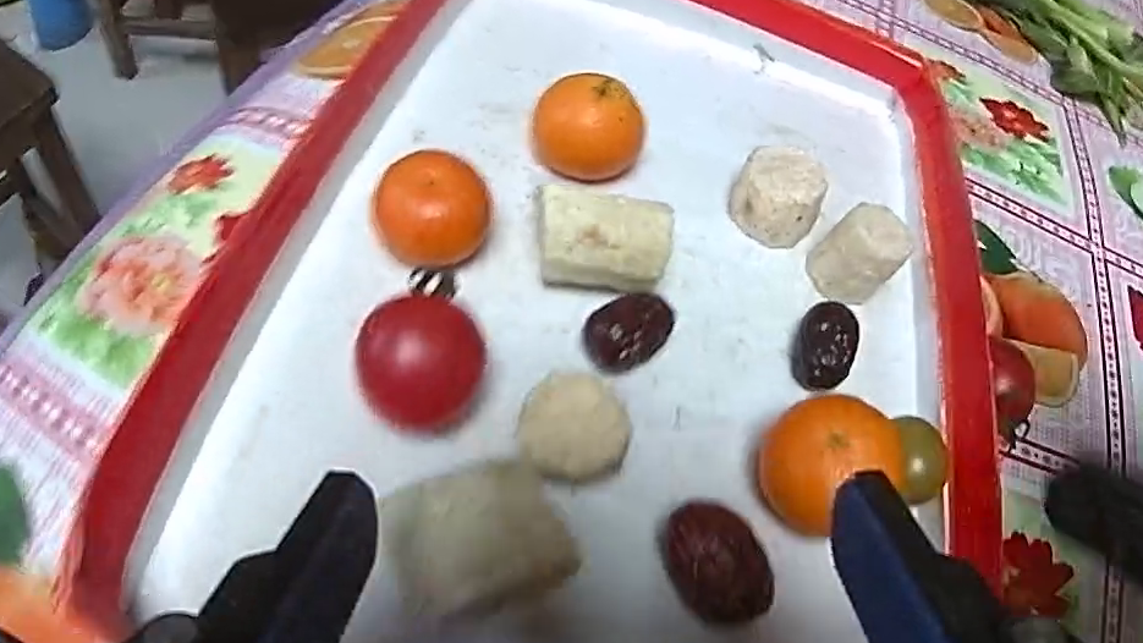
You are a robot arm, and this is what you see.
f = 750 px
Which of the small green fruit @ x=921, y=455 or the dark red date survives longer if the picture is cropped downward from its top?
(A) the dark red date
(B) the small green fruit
(A)
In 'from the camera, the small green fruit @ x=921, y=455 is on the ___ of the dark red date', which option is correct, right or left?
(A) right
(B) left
(A)
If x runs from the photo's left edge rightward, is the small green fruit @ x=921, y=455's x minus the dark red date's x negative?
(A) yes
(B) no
(B)
